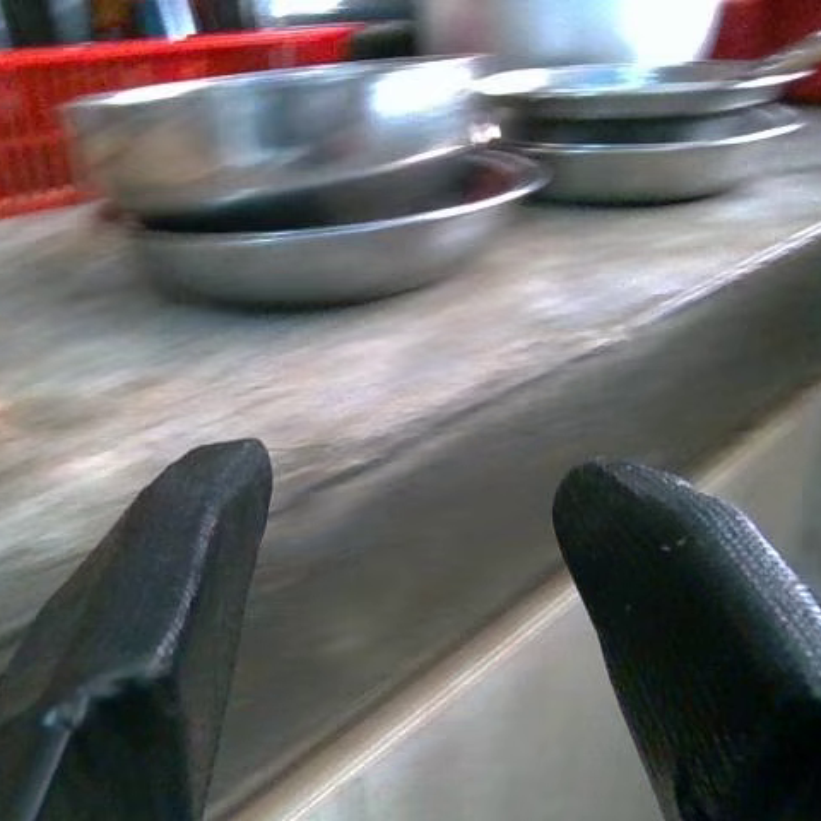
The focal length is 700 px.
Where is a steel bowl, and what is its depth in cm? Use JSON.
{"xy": [199, 146], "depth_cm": 20.0}
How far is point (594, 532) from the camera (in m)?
0.090
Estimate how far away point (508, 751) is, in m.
0.260
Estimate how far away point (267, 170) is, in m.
0.204
